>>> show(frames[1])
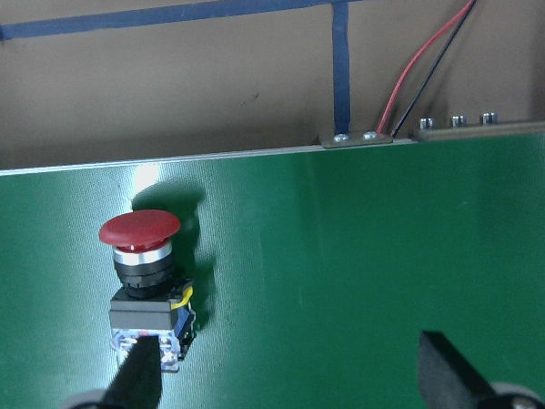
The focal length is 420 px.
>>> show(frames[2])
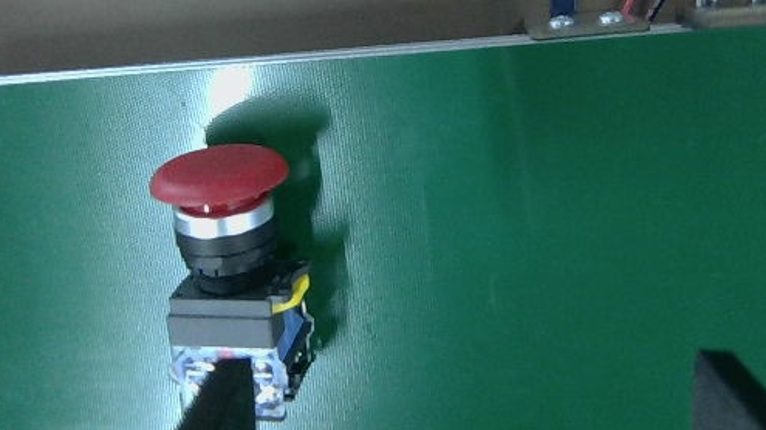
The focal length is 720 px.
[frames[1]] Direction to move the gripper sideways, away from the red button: right.
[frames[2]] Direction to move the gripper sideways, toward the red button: left.
